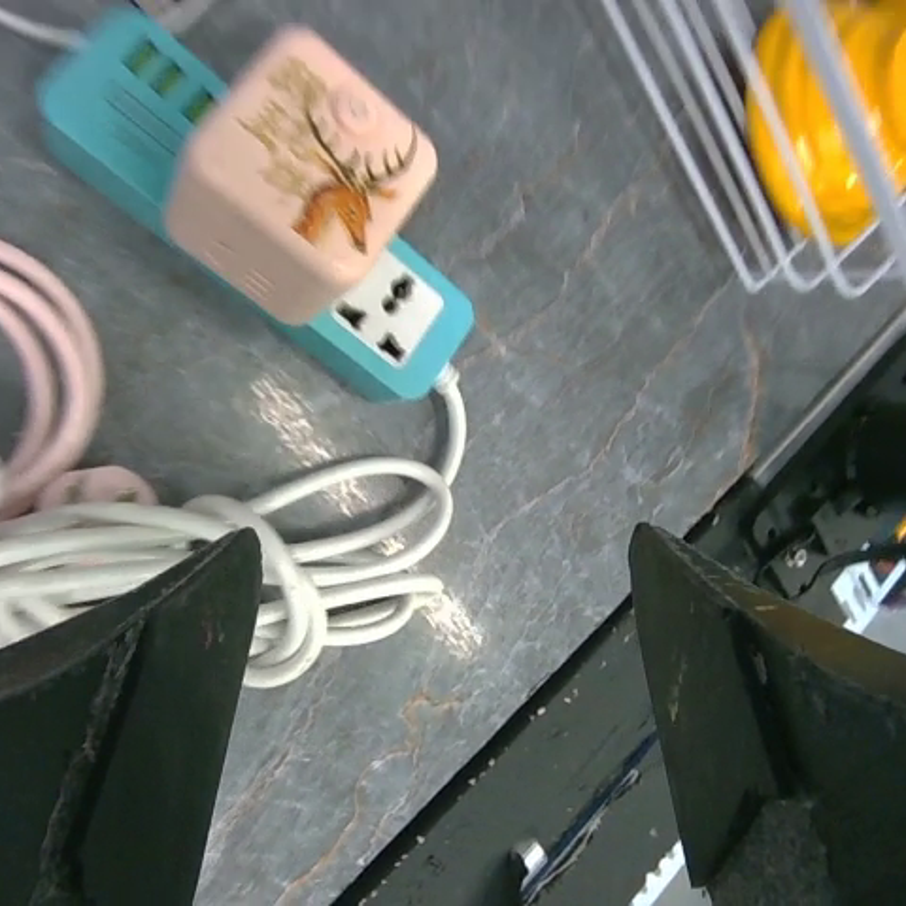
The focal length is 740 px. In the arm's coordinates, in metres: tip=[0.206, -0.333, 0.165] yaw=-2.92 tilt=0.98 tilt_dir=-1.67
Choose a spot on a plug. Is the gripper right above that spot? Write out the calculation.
Plug: at (301, 170)
Where the gripper would land: (280, 515)
Offset right in the picture ≈ -0.015 m (as if seen from straight overhead; perspective puts the point's pixel right of the landing spot)
Offset up in the picture ≈ 0.097 m
Picture right, in the arm's axes = (cos(yaw), sin(yaw)) = (cos(-2.92), sin(-2.92)) = (-0.976, -0.220)
Picture up, in the arm's axes = (-sin(yaw), cos(yaw)) = (0.220, -0.976)
Move = offset right × picture right + offset up × picture up = -0.015 × (-0.976, -0.220) + 0.097 × (0.220, -0.976) = (0.036, -0.091) m
New position = tip + move = (0.206, -0.333) + (0.036, -0.091) = (0.242, -0.424) m
Length of the move = √(0.036² + (-0.091)²) = 0.098 m
Lined up (within 0.02 m)? 0.098 ≥ 0.02, so no
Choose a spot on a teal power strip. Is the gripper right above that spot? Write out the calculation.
Teal power strip: at (389, 323)
Where the gripper would land: (280, 515)
Offset right in the picture ≈ 0.034 m
Offset up in the picture ≈ 0.071 m
Picture right, in the arm's axes = (cos(yaw), sin(yaw)) = (cos(-2.92), sin(-2.92)) = (-0.976, -0.220)
Picture up, in the arm's axes = (-sin(yaw), cos(yaw)) = (0.220, -0.976)
Move = offset right × picture right + offset up × picture up = 0.034 × (-0.976, -0.220) + 0.071 × (0.220, -0.976) = (-0.018, -0.077) m
New position = tip + move = (0.206, -0.333) + (-0.018, -0.077) = (0.188, -0.410) m
Length of the move = √((-0.018)² + (-0.077)²) = 0.079 m
Lined up (within 0.02 m)? 0.079 ≥ 0.02, so no
